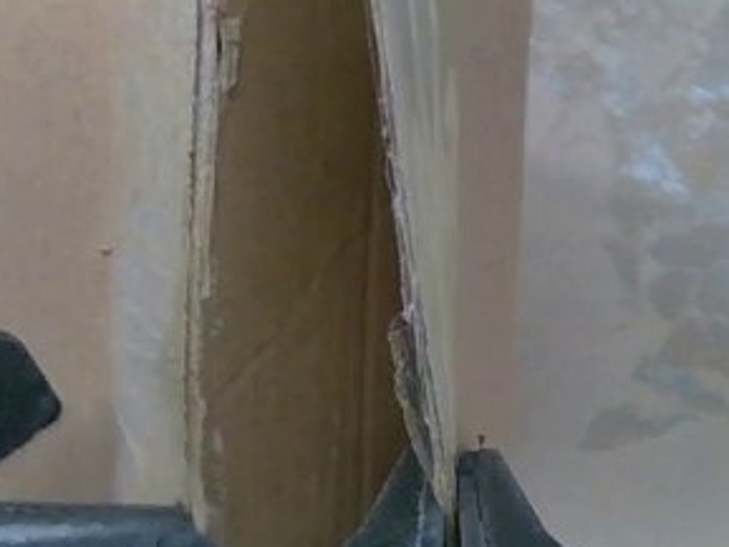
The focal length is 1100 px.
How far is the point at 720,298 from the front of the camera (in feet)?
1.182

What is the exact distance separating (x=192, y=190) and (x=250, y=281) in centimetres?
1.2

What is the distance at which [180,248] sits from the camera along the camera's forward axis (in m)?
0.131

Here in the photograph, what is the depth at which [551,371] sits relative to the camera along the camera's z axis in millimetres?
370

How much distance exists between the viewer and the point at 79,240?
14.8cm

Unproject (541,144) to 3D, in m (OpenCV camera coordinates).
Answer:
(0.063, -0.045, 0.381)

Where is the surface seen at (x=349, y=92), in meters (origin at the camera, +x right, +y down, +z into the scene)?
(-0.001, -0.021, 0.129)

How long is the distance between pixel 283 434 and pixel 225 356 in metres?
0.012

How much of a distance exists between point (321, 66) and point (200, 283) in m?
0.028

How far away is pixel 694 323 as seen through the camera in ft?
1.184

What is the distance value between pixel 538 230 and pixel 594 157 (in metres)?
0.032

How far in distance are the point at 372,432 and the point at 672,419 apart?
245mm

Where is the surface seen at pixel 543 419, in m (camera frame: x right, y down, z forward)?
(0.061, 0.049, 0.368)

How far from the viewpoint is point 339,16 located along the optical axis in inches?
5.01

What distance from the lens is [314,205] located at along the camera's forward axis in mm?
129

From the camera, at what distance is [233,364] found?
12.8 cm

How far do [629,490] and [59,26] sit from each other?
0.265 metres

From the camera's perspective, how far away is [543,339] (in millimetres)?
372
